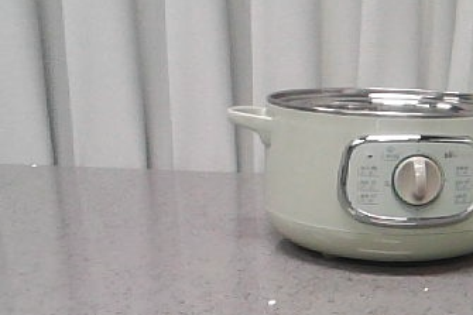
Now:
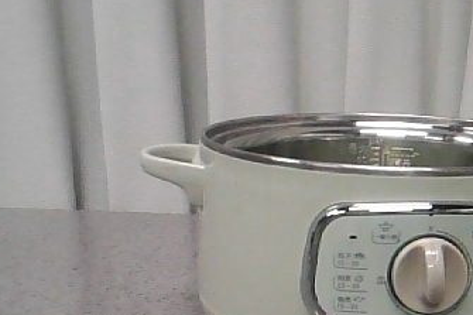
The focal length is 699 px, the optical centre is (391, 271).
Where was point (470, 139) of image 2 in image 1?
[448, 105]
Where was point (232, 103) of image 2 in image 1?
[270, 85]
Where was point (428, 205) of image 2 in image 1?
[417, 136]
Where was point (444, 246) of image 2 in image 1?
[426, 162]
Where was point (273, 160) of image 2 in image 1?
[318, 109]
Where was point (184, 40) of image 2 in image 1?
[233, 36]
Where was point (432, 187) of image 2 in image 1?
[419, 125]
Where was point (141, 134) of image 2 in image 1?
[200, 111]
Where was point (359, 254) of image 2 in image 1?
[374, 167]
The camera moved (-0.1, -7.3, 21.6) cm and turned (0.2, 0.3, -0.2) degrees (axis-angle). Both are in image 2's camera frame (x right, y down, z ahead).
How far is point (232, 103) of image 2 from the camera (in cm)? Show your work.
Match in image 1: (270, 85)
Lens distortion: small
With the camera's turn undone = (270, 85) rotated by (-0.2, -0.3, 0.2) degrees = (267, 87)
Parallax in x = 267 − 232 = 35 px
Pixels from centre = 267 − 391 = -124 px
Depth = (focal length × move right − pixels from centre × move ahead) / parallax = (699 × (-0.1) − (-124) × 21.6) / 35 = (-69.9 − (-2678.4)) / 35 = 2608.5 / 35 = 74.5 cm
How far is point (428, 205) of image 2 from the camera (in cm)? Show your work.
Match in image 1: (417, 136)
Lens distortion: small
With the camera's turn undone = (417, 136) rotated by (-0.2, -0.3, 0.2) degrees = (414, 139)
Parallax in y = 139 − 205 = -66 px
Pixels from centre = 139 − 271 = -132 px
Depth = (focal length × move down − pixels from centre × move ahead) / parallax = (699 × (-7.3) − (-132) × 21.6) / (-66) = (-5102.7 − (-2851.2)) / (-66) = -2251.5 / (-66) = 34.1 cm
